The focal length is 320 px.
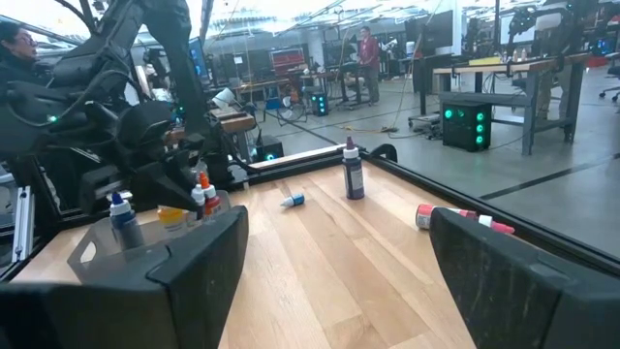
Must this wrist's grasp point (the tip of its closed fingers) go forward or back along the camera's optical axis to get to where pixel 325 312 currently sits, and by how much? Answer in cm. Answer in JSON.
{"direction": "forward", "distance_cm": 23.0}

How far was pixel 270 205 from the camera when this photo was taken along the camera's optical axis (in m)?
0.637

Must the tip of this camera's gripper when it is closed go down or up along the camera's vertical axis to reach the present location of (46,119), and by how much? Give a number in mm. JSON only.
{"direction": "up", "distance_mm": 75}

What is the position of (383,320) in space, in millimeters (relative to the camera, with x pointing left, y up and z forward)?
(-75, -149, 316)

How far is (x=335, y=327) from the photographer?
0.317 metres

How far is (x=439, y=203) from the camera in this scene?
53.1cm

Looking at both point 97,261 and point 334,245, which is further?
point 334,245

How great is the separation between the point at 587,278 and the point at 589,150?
3.518 metres

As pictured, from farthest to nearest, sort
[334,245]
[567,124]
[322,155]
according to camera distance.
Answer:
[567,124]
[322,155]
[334,245]

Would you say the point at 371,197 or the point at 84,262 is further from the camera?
the point at 371,197

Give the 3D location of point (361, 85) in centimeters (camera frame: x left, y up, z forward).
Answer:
(-80.5, 135.0, 480.1)

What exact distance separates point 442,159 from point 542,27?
1.279m

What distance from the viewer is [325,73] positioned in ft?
15.047

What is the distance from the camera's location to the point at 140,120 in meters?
0.369

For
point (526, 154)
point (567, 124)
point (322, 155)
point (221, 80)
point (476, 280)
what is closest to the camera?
point (476, 280)

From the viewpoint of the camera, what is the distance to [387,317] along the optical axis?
0.319 meters

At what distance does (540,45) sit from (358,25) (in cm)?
255.7

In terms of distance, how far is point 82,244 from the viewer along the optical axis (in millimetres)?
408

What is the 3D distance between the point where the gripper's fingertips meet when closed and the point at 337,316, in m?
0.258

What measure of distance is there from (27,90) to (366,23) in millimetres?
4719

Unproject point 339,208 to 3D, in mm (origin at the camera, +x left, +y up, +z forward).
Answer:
(-55, -64, 570)

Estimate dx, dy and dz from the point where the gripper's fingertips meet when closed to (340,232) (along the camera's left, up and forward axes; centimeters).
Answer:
(-3.8, -7.3, 38.4)

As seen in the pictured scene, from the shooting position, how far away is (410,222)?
1.606 ft

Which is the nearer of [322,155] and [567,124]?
[322,155]

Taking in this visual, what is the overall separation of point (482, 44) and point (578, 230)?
1.908 meters

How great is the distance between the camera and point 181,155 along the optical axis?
0.420 metres

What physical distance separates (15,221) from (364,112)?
4.193 metres
